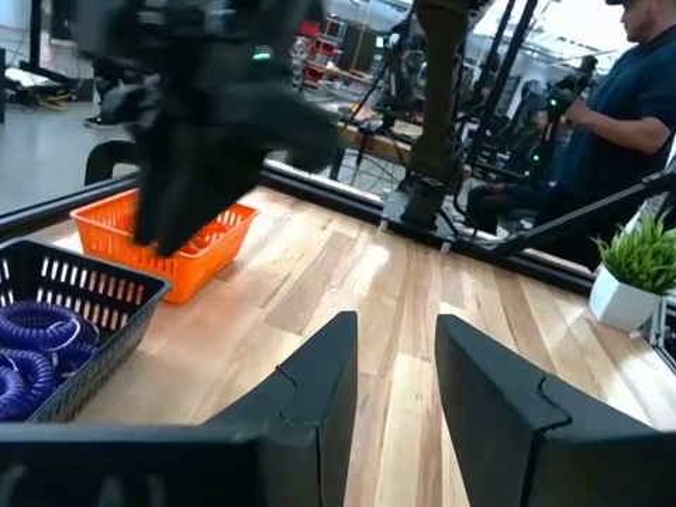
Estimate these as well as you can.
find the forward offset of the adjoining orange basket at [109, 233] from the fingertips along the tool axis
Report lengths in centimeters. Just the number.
25.6
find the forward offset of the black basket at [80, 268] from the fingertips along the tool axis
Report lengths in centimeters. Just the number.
20.7
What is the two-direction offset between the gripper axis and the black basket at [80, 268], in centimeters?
21.5 to the left, then 6.3 down
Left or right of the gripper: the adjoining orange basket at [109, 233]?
left
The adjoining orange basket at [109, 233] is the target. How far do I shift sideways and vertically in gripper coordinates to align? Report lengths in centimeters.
21.9 to the left, then 5.1 down
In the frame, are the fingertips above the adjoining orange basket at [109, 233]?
no
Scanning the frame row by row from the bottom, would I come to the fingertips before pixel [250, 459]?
no
